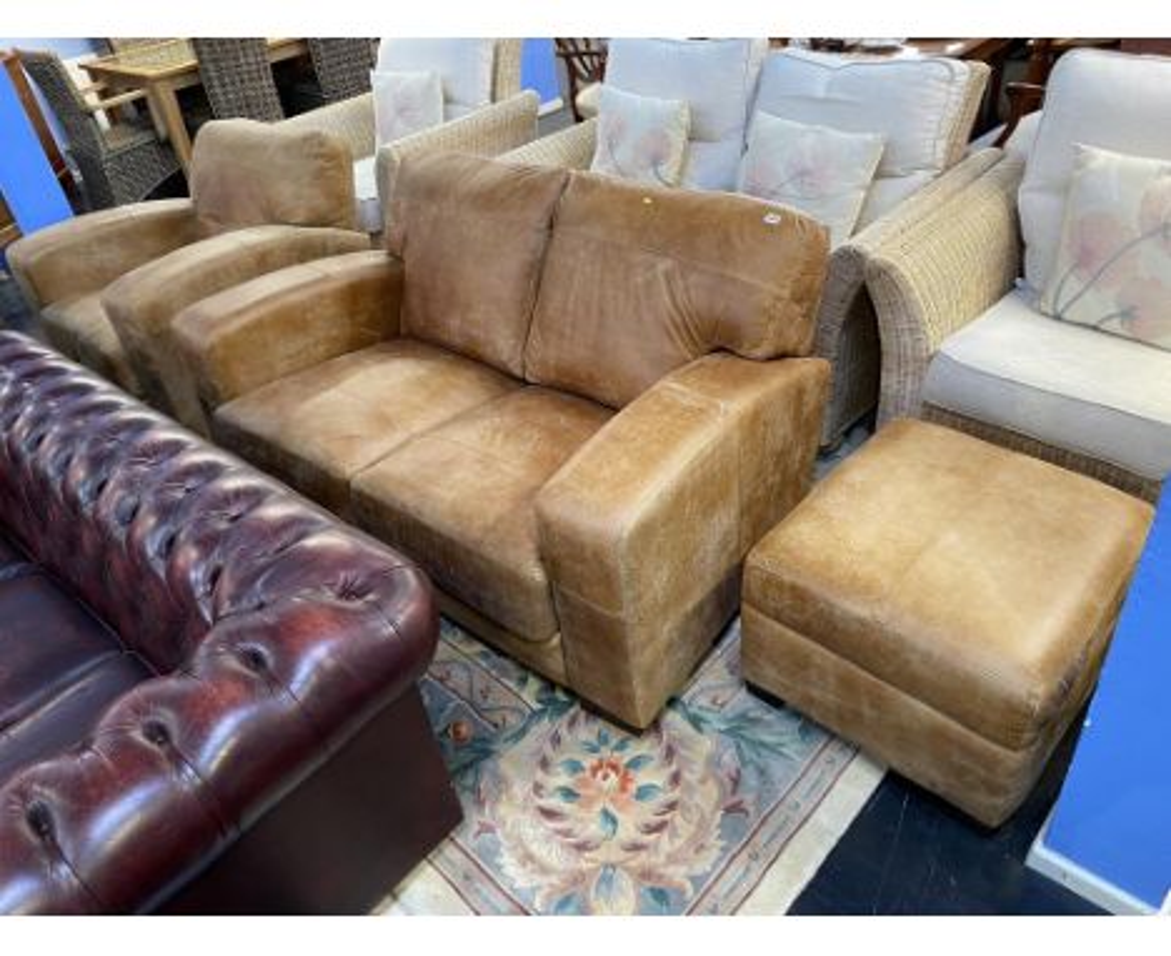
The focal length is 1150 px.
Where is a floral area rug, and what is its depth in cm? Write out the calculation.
Position in the image: (629, 797)
Edge pixels: (459, 792), (864, 802)
Size in pixels = √((864 - 459)² + (802 - 792)²) = 405 px
Physical size ≈ 78.5 cm
Distance = focal length · physical size / size in pixels = 1150 · 78.5 / 405 = 222.9 cm
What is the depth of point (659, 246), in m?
2.407
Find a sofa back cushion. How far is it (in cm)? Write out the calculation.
Position in the image: (669, 286)
Edge pixels: (536, 311), (824, 254)
Size in pixels = √((824 - 536)² + (311 - 254)²) = 294 px
Physical size ≈ 61.8 cm
Distance = focal length · physical size / size in pixels = 1150 · 61.8 / 294 = 241.7 cm
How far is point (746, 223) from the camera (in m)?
2.299
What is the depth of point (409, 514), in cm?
232.6
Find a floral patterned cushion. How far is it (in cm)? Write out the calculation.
Position in the image: (811, 171)
Edge pixels: (749, 148), (866, 188)
Size in pixels = √((866 - 749)² + (188 - 148)²) = 124 px
Physical size ≈ 31.9 cm
Distance = focal length · physical size / size in pixels = 1150 · 31.9 / 124 = 295.8 cm
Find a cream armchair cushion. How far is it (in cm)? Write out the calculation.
Position in the image: (879, 111)
Edge pixels: (761, 68), (964, 143)
Size in pixels = √((964 - 761)² + (143 - 68)²) = 216 px
Physical size ≈ 54.5 cm
Distance = focal length · physical size / size in pixels = 1150 · 54.5 / 216 = 290.2 cm
